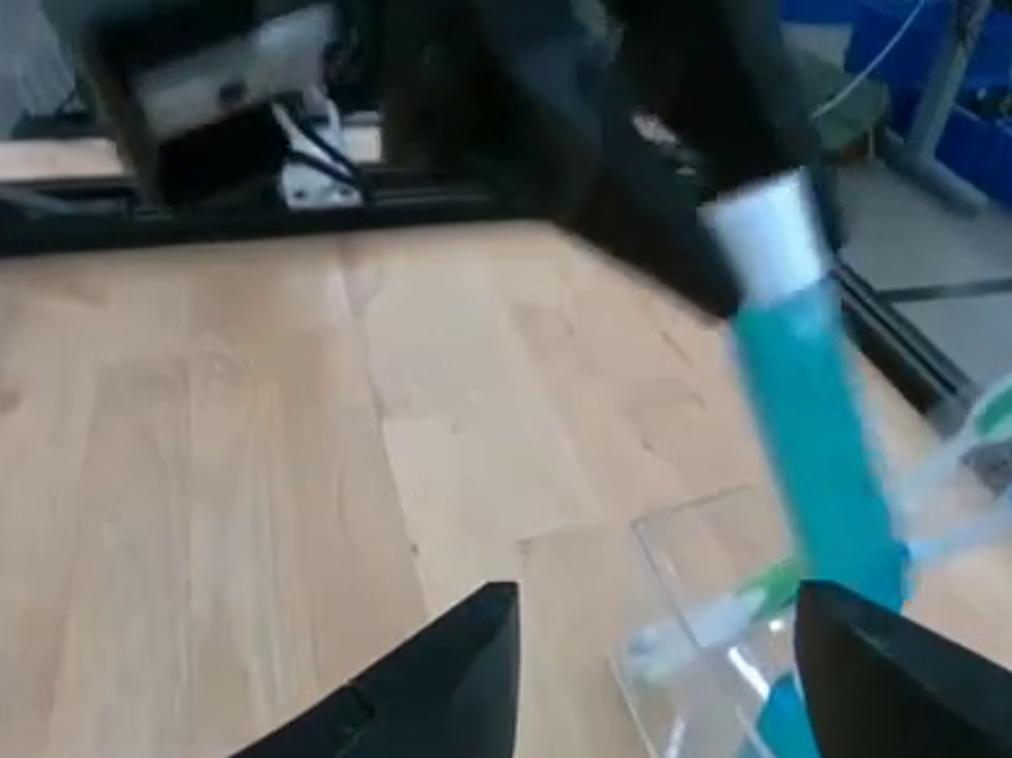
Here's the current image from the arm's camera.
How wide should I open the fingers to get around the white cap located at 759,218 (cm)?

1.8 centimetres

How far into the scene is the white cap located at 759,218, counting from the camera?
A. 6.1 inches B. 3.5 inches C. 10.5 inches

A

